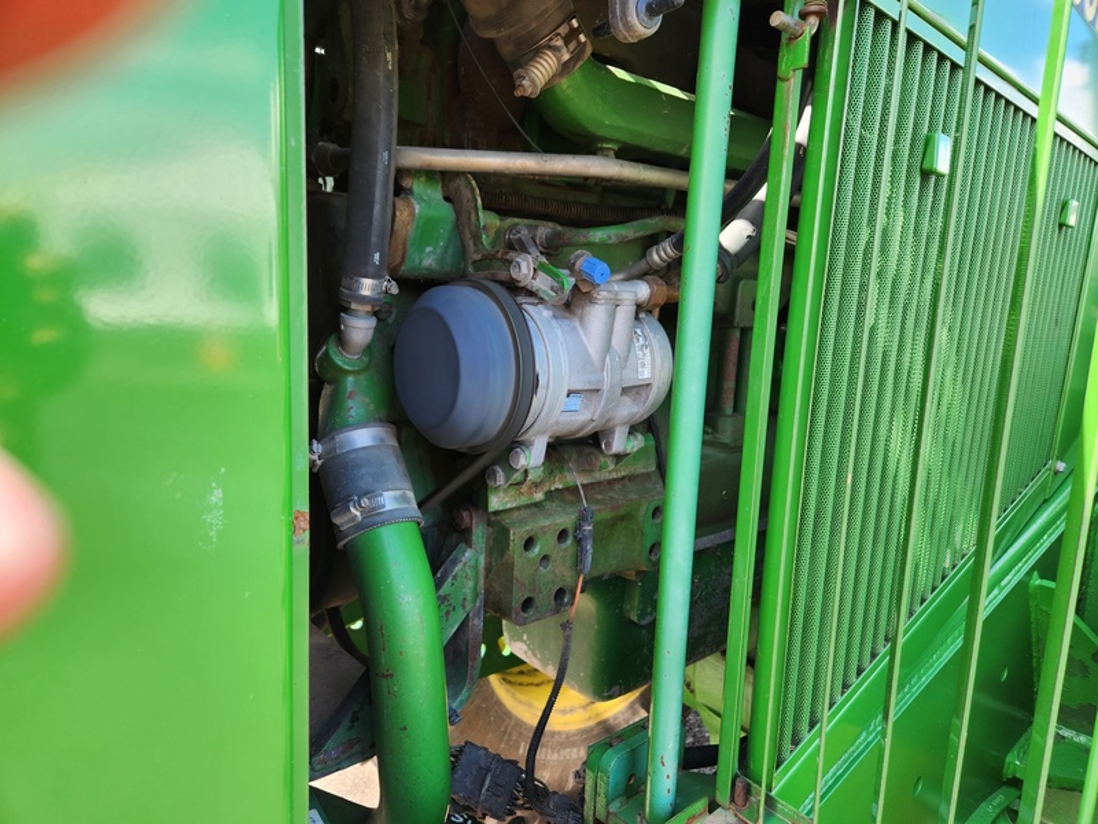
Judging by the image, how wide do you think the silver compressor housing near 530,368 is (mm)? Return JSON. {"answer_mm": 135}
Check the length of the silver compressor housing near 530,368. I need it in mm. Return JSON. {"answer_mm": 222}
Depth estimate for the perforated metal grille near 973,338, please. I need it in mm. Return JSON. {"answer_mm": 1194}
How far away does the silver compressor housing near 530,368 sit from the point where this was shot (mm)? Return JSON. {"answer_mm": 931}
